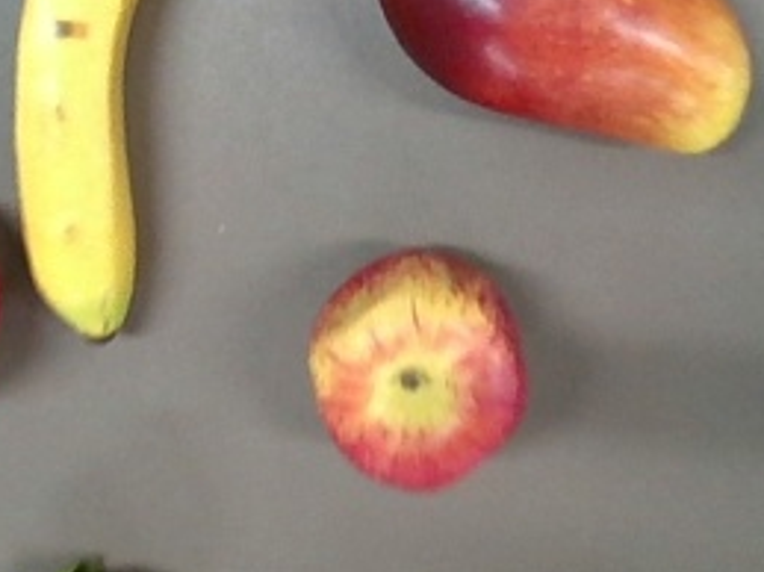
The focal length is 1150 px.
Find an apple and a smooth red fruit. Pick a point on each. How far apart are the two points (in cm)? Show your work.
Apple: at (417, 352), depth ≈ 34.2 cm
Smooth red fruit: at (547, 13), depth ≈ 32.9 cm
Difference in the image plane ≈ 10.5 cm
Depth difference = 34.2 - 32.9 = 1.3 cm
Total distance = sqrt(difference in the image plane^2 + depth difference^2) = sqrt(10.5^2 + 1.3^2) = 10.6 cm
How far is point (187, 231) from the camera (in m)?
0.407
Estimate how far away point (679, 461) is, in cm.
40.7
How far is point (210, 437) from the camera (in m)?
0.420
